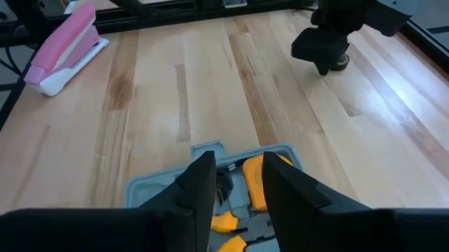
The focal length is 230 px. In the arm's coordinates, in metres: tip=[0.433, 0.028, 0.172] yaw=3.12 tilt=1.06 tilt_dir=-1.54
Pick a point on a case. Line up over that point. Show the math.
Case: pixel (148, 189)
Going straight down, the gripper lands at: (249, 242)
Gap right in the image ≈ -0.114 m
Gap up in the image ≈ 0.059 m
Image right, in the arm's axes = (cos(yaw), sin(yaw)) = (cos(3.12), sin(3.12)) = (-1.000, 0.022)
Image up, in the arm's axes = (-sin(yaw), cos(yaw)) = (-0.022, -1.000)
Move = gap right × image right + gap up × image up = -0.114 × (-1.000, 0.022) + 0.059 × (-0.022, -1.000) = (0.113, -0.062) m
New position = tip + move = (0.433, 0.028) + (0.113, -0.062) = (0.546, -0.034) m
Length of the move = √(0.113² + (-0.062)²) = 0.129 m
Lined up already (within 0.02 m)? 0.129 ≥ 0.02, so no
